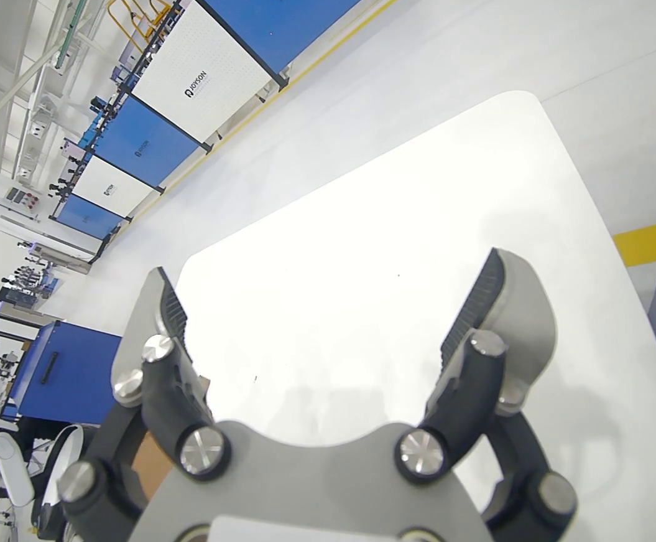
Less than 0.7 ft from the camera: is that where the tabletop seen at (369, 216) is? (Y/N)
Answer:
N
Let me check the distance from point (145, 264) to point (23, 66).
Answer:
10.6 ft
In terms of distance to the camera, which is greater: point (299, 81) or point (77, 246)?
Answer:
point (77, 246)
